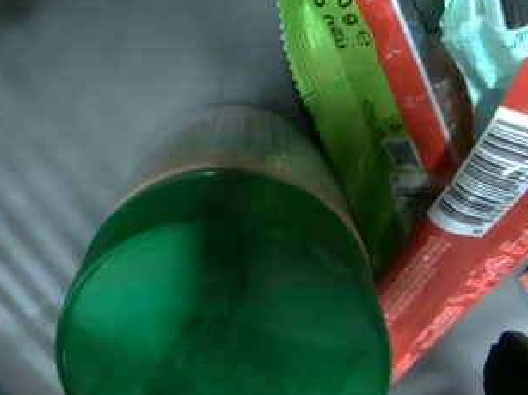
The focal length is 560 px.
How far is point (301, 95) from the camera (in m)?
0.161
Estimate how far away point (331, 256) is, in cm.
9.9
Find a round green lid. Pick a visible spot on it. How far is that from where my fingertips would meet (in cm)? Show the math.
Where the fingertips would meet: pixel (206, 364), depth ~ 9.5 cm
Round green lid: pixel (222, 342), depth ~ 10.3 cm
Ahead = object depth - fingertip depth = 10.3 - 9.5 = 0.8 cm
Right of the fingertips ~ 0.3 cm
Down from the fingertips ~ -0.1 cm
Total distance = sqrt(ahead**2 + right**2 + down**2) = sqrt(0.8**2 + 0.3**2 + (-0.1)**2) = 0.9 cm
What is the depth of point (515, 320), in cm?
19.4
